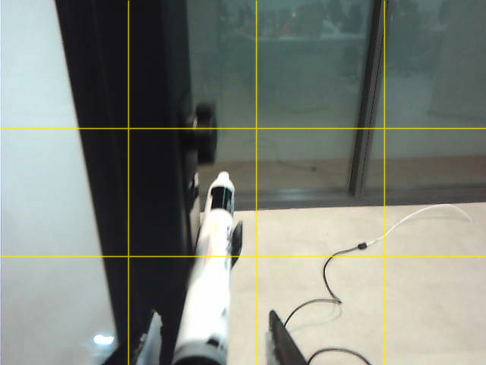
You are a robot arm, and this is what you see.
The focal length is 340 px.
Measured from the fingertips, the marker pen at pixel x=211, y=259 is 34 mm away.
